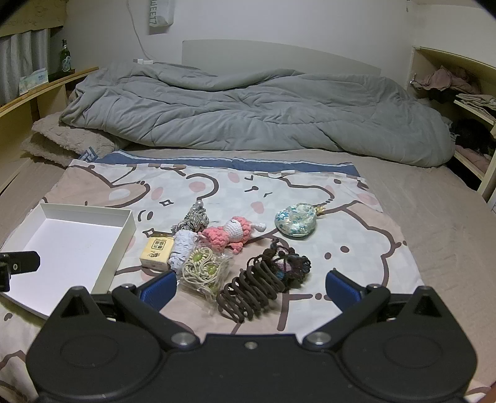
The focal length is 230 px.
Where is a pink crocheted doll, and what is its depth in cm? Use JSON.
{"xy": [235, 232], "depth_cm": 42.9}
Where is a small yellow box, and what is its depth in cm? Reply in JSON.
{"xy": [157, 251], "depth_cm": 38.1}
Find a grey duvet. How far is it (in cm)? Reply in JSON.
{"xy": [159, 104], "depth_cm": 77.5}
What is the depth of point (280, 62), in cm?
103.8
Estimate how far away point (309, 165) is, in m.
0.715
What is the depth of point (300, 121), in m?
0.801
